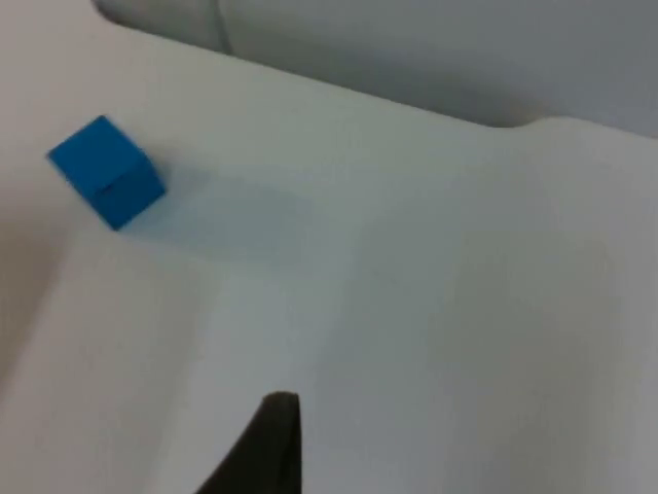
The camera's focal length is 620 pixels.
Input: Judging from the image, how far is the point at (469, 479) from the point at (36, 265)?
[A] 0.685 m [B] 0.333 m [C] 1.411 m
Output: [B] 0.333 m
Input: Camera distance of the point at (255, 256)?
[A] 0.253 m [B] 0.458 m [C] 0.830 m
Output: [B] 0.458 m
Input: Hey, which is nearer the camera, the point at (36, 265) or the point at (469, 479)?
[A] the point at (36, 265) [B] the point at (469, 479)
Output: [B] the point at (469, 479)
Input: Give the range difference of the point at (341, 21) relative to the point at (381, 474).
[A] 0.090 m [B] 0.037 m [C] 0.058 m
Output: [A] 0.090 m
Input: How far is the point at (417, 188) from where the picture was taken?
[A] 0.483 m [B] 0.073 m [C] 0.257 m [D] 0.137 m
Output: [A] 0.483 m
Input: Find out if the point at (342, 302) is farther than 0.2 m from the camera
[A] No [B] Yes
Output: [B] Yes
